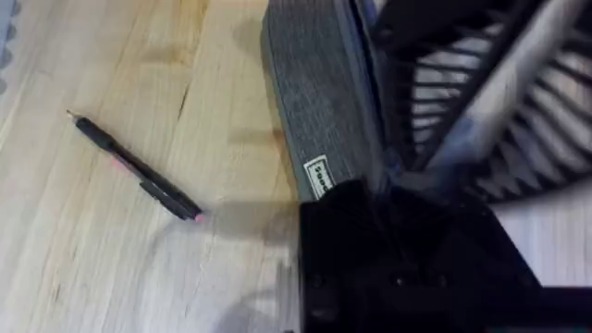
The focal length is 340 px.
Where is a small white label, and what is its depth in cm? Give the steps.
Position in the image: (317, 166)
Edges: (309, 181), (330, 172)
Size in pixels = sqrt((330 - 309)**2 + (181 - 172)**2) = 23 px
Actual size ~ 1.6 cm
Distance from the camera = focal length * actual size / size in pixels = 340 * 1.6 / 23 = 23.7 cm
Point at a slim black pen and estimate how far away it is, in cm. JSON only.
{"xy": [159, 188], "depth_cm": 26.4}
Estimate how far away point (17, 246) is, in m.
0.260
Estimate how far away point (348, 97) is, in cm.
19.7
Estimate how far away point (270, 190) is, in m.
0.272
